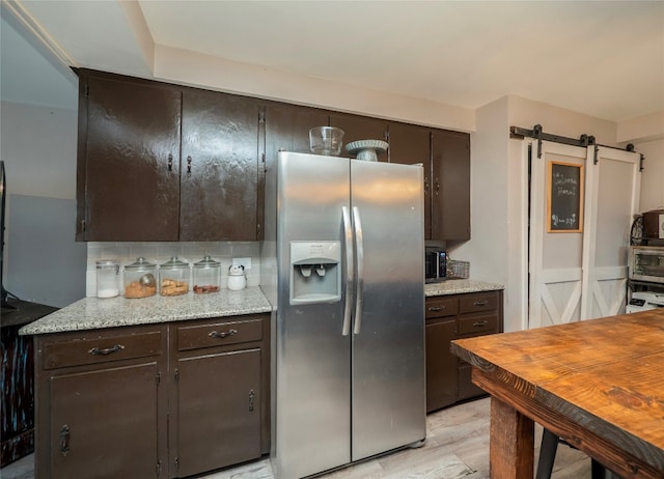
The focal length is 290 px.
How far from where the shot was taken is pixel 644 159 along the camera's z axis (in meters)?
3.16

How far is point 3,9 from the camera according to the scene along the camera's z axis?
1.30 metres

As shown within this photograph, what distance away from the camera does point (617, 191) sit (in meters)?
3.01

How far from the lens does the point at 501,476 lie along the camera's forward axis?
1.02 metres

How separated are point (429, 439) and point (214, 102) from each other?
9.10ft

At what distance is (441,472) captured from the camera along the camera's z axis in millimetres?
1730

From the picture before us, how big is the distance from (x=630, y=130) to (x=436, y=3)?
297 cm

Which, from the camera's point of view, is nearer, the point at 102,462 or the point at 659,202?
the point at 102,462

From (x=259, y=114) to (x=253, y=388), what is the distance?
6.08ft

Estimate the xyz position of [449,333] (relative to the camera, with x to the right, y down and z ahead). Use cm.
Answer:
(93, 74, 233)

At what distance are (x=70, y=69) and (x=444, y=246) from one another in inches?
130

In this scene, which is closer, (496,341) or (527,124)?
(496,341)

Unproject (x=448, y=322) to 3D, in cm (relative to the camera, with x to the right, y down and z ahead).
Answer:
(92, 66, 232)

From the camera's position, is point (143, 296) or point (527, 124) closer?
point (143, 296)

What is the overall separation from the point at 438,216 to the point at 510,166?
724 mm

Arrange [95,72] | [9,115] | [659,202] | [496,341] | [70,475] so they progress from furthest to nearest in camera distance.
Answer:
1. [659,202]
2. [9,115]
3. [95,72]
4. [70,475]
5. [496,341]

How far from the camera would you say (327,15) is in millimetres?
1625

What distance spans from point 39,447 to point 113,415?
0.31 meters

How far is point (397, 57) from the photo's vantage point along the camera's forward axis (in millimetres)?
2021

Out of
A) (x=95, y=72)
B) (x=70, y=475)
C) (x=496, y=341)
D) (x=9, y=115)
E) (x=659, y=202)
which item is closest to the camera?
(x=496, y=341)

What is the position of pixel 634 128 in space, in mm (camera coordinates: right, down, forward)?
(3108, -1146, 3018)

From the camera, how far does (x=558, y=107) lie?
2.77m

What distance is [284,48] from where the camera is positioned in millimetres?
1918
